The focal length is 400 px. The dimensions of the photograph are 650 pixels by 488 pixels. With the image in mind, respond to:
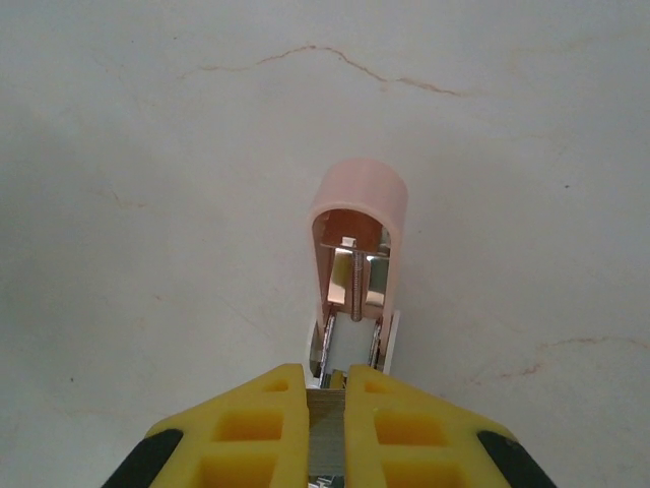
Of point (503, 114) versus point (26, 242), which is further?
point (26, 242)

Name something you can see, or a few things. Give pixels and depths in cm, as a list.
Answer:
- stapler (358, 219): 8.8 cm

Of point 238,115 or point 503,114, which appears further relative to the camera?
point 238,115

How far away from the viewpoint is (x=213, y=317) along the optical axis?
0.158 metres

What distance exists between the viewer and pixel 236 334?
0.508 ft

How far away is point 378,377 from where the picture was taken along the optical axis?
0.274ft

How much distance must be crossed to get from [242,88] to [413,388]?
15.3 cm

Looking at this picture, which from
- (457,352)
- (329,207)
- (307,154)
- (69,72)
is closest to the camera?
(329,207)

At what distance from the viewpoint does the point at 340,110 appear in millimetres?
170

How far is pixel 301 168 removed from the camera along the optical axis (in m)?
0.167

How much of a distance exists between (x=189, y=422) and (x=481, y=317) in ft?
0.355

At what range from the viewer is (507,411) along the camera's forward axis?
0.132m

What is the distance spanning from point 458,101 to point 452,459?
14.1cm

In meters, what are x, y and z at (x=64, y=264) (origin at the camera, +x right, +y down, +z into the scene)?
(-0.115, 0.009, 0.176)

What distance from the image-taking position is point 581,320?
0.135 metres

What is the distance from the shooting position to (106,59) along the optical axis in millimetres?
200

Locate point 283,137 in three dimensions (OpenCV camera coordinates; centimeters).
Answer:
(-1.7, -4.6, 17.2)

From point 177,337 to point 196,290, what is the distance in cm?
2.0
